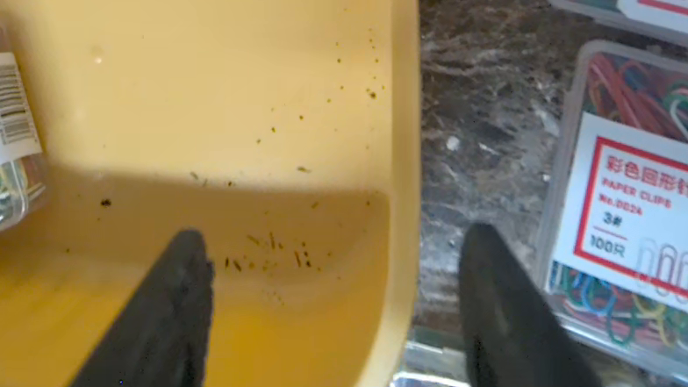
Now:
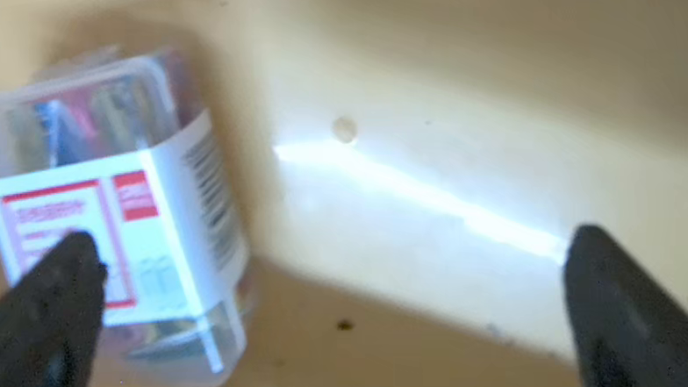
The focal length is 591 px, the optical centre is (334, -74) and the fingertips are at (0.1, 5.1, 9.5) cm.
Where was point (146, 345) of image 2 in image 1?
out of view
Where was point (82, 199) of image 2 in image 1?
out of view
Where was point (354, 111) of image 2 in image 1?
[101, 41]
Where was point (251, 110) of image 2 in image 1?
[44, 57]
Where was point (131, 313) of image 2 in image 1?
out of view
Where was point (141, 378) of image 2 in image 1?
out of view
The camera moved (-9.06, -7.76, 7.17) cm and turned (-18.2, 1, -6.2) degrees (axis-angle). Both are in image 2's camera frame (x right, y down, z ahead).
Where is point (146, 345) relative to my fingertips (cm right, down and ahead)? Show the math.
Same point in image 1: out of view, so can't triangulate
Estimated depth ~ 13.0 cm
Right of the camera ~ -4.2 cm
Down from the camera ~ 8.6 cm
From the fingertips = (right, down, depth) - fingertips = (-4.2, 8.6, 13.0) - (0.1, 5.1, 9.5) = (-4.3, 3.5, 3.5) cm
Is that point where the fingertips would close? no
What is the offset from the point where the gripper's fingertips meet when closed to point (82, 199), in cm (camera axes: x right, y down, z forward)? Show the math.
Same point in image 1: out of view, so can't triangulate
Estimated depth ~ 12.8 cm
Right of the camera ~ -5.5 cm
Down from the camera ~ 5.5 cm
From the fingertips = (right, down, depth) - fingertips = (-5.5, 5.5, 12.8) - (0.1, 5.1, 9.5) = (-5.6, 0.4, 3.3) cm
Is that point where the fingertips would close? no
